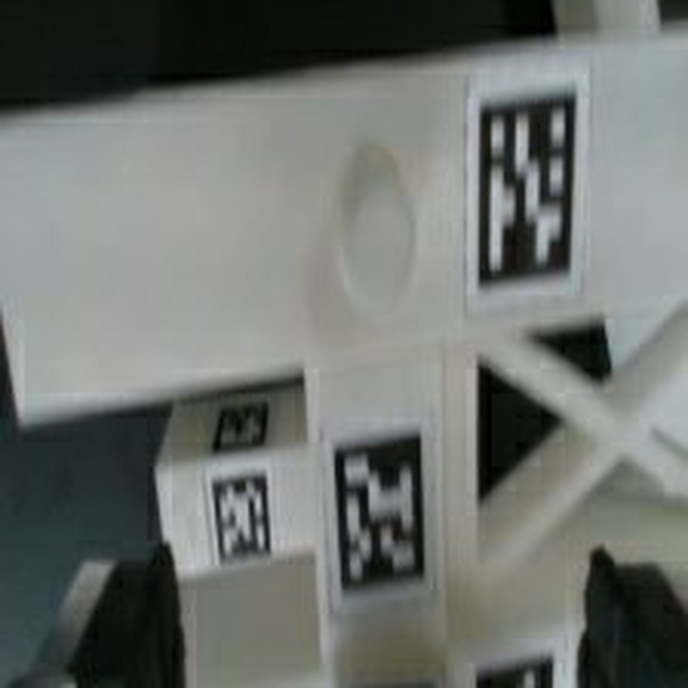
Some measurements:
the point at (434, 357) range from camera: 107 mm.
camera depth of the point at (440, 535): 114 mm.
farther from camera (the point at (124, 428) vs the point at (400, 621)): The point at (124, 428).
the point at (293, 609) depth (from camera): 124 mm.
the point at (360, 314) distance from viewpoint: 103 mm.
